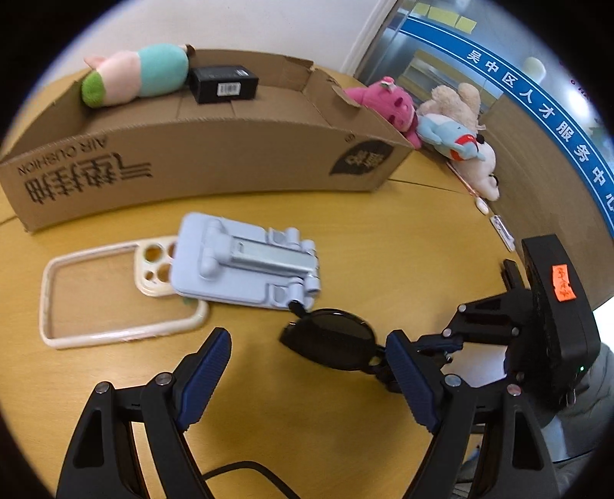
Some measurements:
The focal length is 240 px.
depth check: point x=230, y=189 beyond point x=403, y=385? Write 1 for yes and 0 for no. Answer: 1
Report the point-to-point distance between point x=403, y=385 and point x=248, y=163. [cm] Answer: 19.4cm
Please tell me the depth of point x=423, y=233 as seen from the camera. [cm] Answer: 30.3cm
